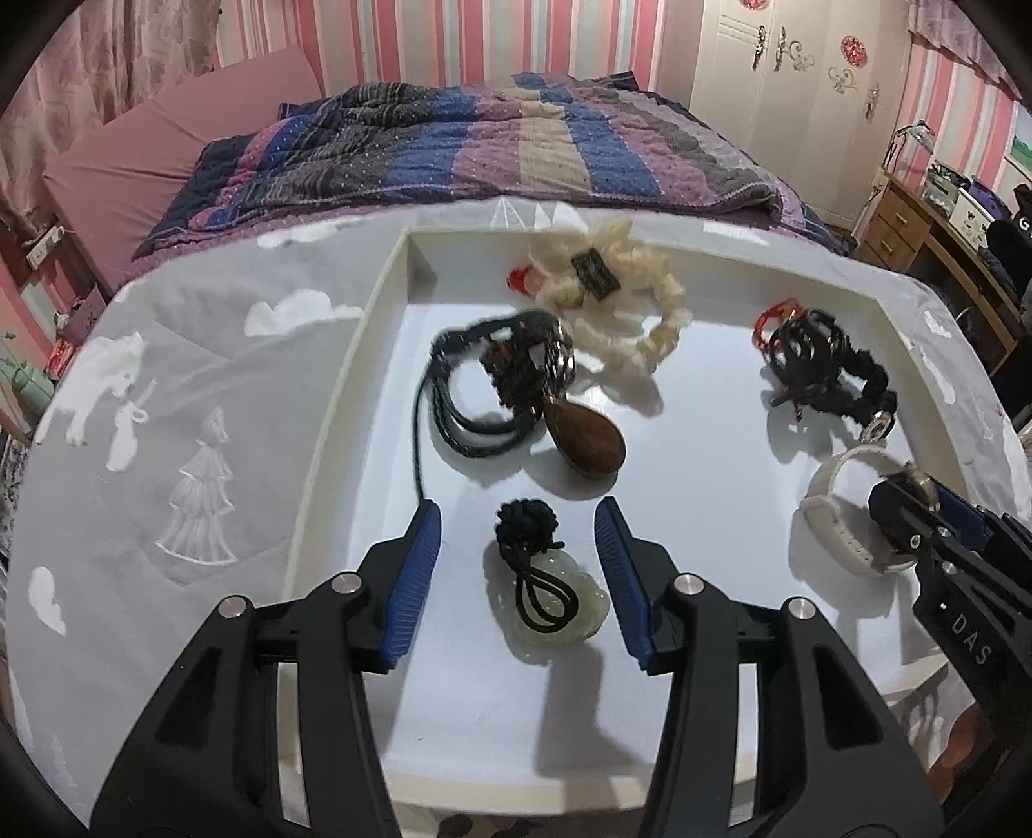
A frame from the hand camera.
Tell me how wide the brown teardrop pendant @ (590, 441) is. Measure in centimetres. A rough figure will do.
2 centimetres.
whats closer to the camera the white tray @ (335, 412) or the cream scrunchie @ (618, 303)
The white tray.
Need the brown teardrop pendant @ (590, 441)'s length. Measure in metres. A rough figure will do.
0.04 metres.
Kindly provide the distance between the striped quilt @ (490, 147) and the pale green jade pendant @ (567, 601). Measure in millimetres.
1106 millimetres.
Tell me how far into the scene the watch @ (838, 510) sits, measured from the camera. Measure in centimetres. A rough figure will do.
12 centimetres.
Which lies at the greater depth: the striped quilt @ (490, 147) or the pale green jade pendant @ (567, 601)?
The striped quilt.
